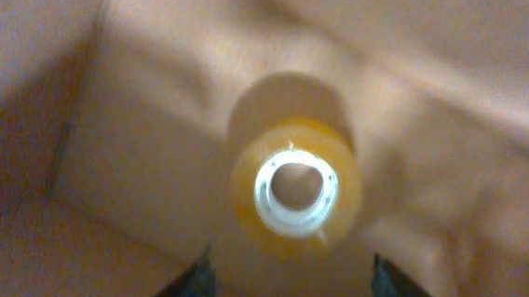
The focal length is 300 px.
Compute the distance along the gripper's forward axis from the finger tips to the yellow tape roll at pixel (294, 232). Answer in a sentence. For the fingertips to be even with the yellow tape roll, the arm must advance 4.3 cm.
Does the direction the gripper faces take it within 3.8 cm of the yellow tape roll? yes
